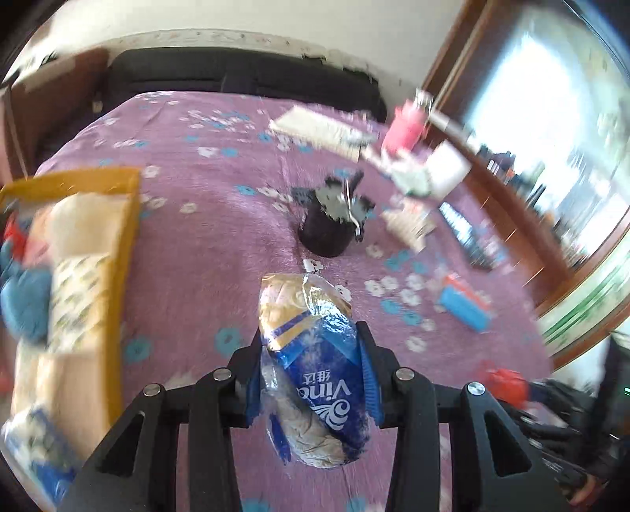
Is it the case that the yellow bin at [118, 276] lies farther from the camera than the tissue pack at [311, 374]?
Yes.

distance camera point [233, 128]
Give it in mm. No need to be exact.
379

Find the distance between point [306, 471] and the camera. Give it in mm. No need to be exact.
120

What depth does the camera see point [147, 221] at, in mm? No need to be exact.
200

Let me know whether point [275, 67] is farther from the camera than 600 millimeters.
Yes.

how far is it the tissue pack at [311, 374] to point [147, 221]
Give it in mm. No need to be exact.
219

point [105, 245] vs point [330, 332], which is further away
point [105, 245]

